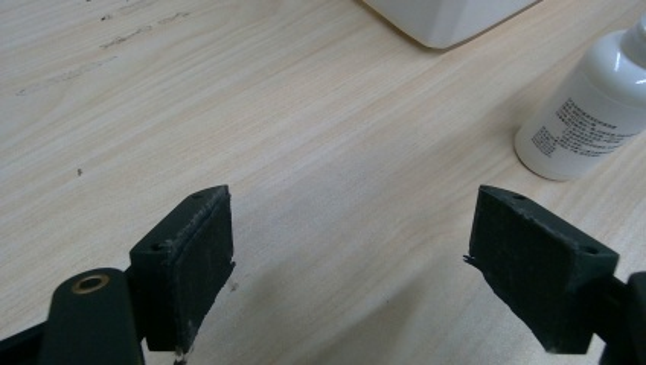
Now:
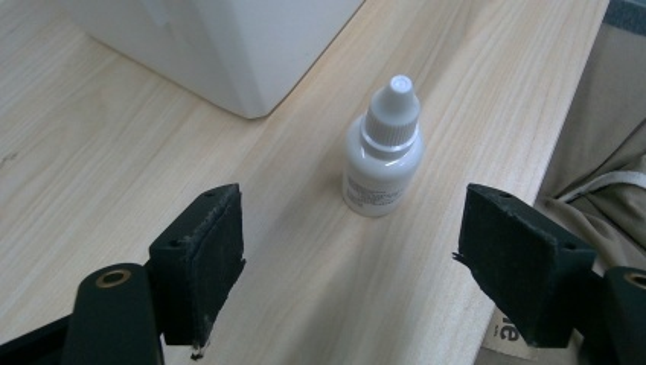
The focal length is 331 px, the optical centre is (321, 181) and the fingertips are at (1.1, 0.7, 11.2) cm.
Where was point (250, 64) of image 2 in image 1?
out of view
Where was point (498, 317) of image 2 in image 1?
out of view
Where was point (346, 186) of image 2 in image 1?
[538, 126]
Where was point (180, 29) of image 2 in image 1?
out of view
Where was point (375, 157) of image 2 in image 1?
[637, 64]
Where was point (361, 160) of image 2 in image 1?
[611, 72]
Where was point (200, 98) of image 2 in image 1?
[378, 16]
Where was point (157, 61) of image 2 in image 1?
out of view
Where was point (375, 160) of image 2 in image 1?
[632, 70]
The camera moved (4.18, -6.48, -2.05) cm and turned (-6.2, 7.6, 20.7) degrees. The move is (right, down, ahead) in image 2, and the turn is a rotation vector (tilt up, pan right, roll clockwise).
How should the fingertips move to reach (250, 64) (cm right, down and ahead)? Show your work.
Match in image 1: out of view, so can't triangulate
Depth ~ 14.5 cm
Right of the camera = (x - centre x) * depth / focal length = (250 - 321) * 14.5 / 331 = -3.1 cm
Down from the camera = (y - centre y) * depth / focal length = (64 - 181) * 14.5 / 331 = -5.1 cm
From the fingertips = (right, down, depth) - fingertips = (-3.1, -5.1, 14.5) - (1.1, 0.7, 11.2) = (-4.2, -5.8, 3.3) cm
If I closed now, would that point be between the fingertips? no
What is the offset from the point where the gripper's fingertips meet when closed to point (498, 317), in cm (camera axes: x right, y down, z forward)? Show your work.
Match in image 1: out of view, so can't triangulate
Depth ~ 21.7 cm
Right of the camera ~ 11.8 cm
Down from the camera ~ 9.0 cm
From the fingertips = (right, down, depth) - fingertips = (11.8, 9.0, 21.7) - (1.1, 0.7, 11.2) = (10.7, 8.3, 10.5) cm
If I closed now, would that point be between the fingertips? no
